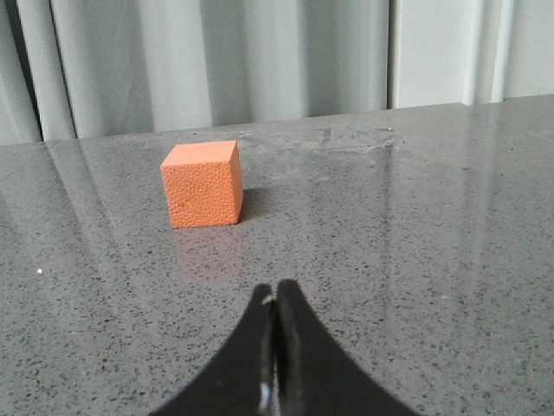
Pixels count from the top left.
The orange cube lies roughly 25.7 centimeters from the fingertips.
